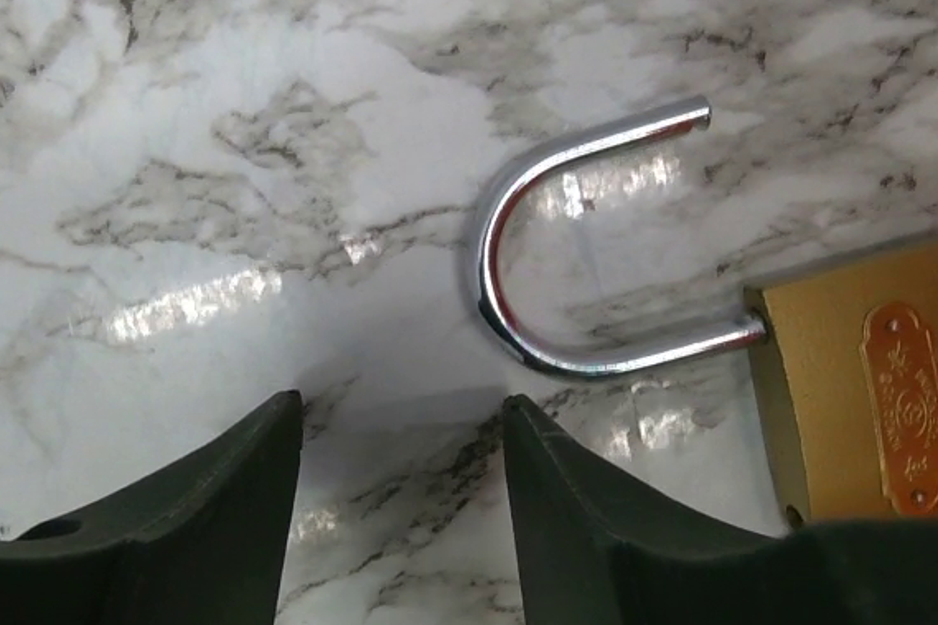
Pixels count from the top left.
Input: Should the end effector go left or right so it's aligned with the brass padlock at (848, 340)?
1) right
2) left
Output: 1) right
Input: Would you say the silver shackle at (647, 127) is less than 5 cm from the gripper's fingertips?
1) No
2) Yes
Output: 1) No
